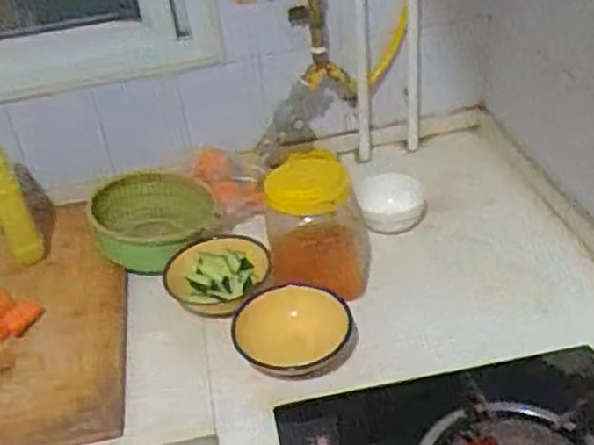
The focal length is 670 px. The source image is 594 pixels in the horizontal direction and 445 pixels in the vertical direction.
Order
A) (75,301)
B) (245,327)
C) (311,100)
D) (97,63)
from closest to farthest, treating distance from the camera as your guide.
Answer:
(245,327), (75,301), (97,63), (311,100)

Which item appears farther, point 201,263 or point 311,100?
point 311,100

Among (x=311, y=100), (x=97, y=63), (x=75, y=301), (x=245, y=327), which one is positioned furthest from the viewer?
(x=311, y=100)

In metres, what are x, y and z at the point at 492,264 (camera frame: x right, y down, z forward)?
(0.287, 0.062, 0.995)

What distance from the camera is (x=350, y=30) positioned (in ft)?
3.821

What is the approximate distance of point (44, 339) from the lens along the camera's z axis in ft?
3.092

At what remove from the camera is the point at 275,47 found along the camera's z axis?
1250 millimetres

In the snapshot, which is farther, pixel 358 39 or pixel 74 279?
pixel 358 39

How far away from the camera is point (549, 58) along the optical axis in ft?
4.288

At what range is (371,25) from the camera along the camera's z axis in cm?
118.3

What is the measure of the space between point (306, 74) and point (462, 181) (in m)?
0.345

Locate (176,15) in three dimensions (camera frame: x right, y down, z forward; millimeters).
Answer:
(-339, -582, 1893)

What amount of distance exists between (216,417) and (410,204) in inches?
18.97

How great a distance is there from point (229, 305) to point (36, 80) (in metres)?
0.547

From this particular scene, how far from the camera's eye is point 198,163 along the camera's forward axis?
4.237ft

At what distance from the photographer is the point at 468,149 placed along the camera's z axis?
4.263 ft

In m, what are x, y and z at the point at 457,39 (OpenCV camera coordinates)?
(0.299, -0.341, 1.271)

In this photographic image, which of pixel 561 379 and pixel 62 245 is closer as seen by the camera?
pixel 561 379

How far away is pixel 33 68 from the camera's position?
1.138 m

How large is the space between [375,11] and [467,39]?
222 mm

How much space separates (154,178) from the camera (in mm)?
1167

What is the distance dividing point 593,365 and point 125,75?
2.727 ft

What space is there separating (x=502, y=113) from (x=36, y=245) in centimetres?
89.5
